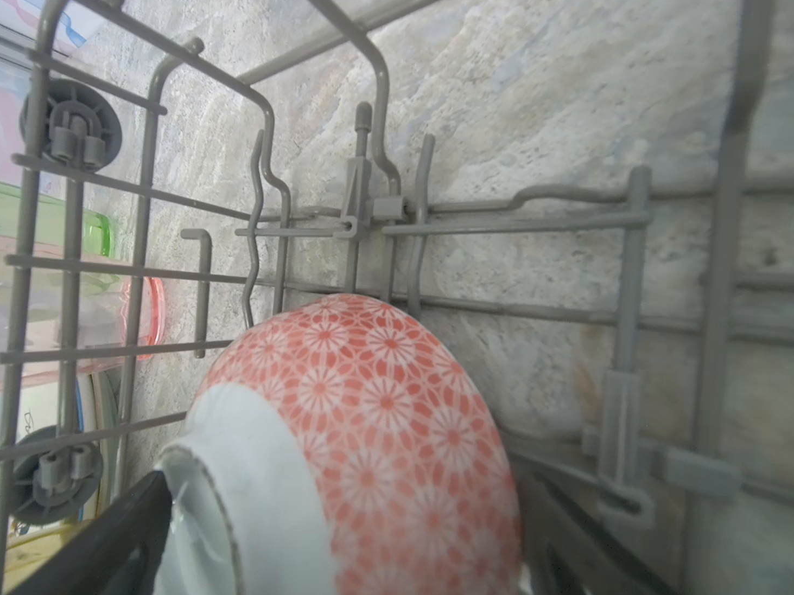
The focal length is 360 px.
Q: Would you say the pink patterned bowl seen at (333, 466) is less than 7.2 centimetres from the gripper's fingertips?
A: Yes
